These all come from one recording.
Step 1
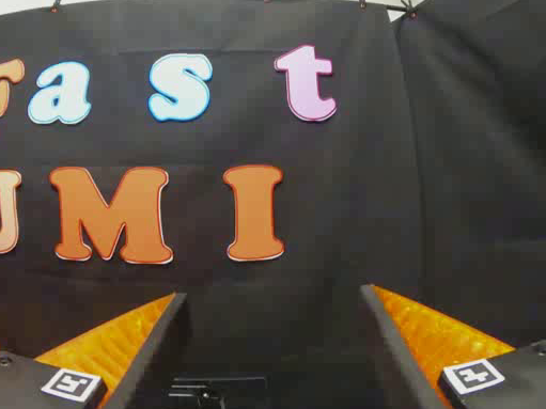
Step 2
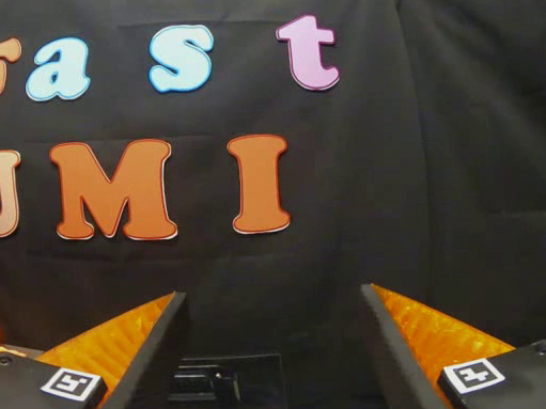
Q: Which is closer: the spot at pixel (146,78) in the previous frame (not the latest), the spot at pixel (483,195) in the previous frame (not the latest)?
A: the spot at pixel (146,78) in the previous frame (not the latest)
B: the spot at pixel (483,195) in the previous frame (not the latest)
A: B
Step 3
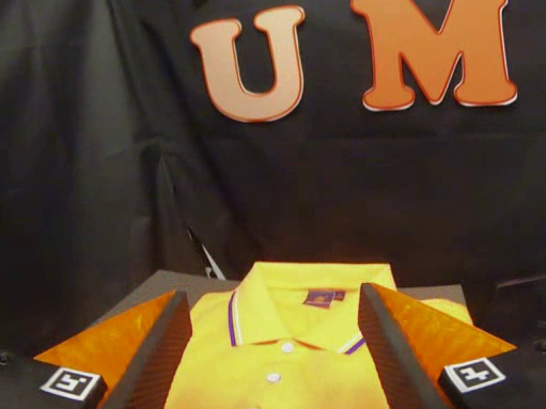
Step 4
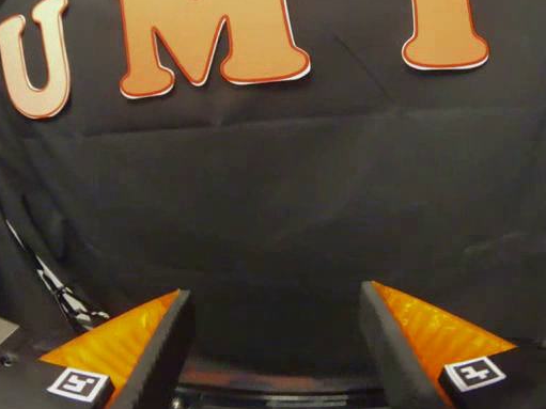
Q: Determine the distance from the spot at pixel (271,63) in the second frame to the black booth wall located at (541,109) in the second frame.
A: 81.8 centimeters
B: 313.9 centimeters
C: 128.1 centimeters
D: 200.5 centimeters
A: A
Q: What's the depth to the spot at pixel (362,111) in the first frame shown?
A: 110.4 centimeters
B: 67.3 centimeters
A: A
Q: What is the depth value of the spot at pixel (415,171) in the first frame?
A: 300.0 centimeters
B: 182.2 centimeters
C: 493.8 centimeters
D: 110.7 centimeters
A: D
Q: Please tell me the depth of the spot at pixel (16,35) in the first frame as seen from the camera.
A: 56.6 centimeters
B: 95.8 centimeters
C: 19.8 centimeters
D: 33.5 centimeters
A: B
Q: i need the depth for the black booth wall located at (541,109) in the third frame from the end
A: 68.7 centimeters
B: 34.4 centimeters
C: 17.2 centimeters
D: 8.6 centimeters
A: A
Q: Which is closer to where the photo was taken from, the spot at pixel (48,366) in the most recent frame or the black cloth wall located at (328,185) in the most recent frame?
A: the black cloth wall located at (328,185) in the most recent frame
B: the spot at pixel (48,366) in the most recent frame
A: B
